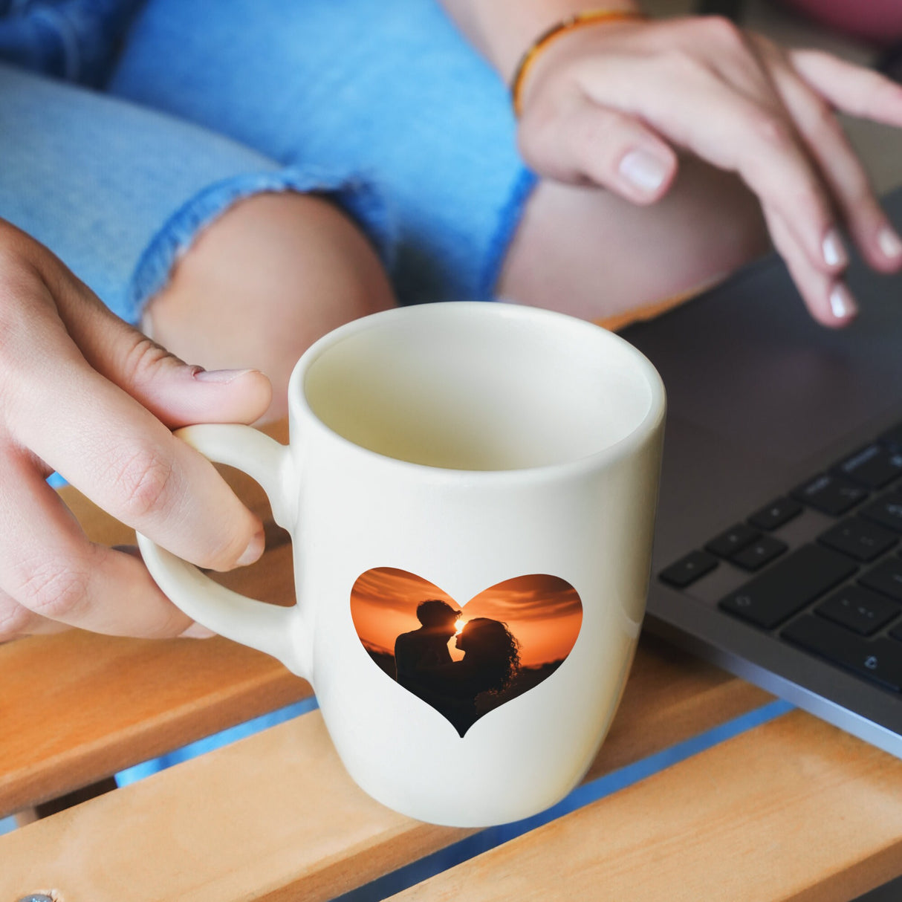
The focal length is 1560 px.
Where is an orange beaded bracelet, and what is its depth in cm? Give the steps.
Pixel: (554, 36)
Endpoints: (510, 79), (634, 10)
Apparent span = sqrt((634 - 510)**2 + (79 - 10)**2) = 142 px
Physical span ~ 5.5 cm
Depth = focal length * physical span / apparent span = 1560 * 5.5 / 142 = 60.4 cm
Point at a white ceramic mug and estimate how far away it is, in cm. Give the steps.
Pixel: (452, 530)
Endpoints: (437, 822), (466, 302)
Apparent span = sqrt((466 - 437)**2 + (822 - 302)**2) = 521 px
Physical span ~ 11.4 cm
Depth = focal length * physical span / apparent span = 1560 * 11.4 / 521 = 34.1 cm
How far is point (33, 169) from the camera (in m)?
0.536
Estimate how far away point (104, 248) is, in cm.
51.2
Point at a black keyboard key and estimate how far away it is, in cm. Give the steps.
Pixel: (788, 586)
Endpoints: (732, 614), (846, 557)
Apparent span = sqrt((846 - 732)**2 + (614 - 557)**2) = 127 px
Physical span ~ 3.2 cm
Depth = focal length * physical span / apparent span = 1560 * 3.2 / 127 = 39.3 cm
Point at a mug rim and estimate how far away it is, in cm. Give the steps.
Pixel: (501, 473)
Endpoints: (290, 379), (664, 411)
Apparent span = sqrt((664 - 290)**2 + (411 - 379)**2) = 375 px
Physical span ~ 8.0 cm
Depth = focal length * physical span / apparent span = 1560 * 8.0 / 375 = 33.3 cm
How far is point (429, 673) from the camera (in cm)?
33.0
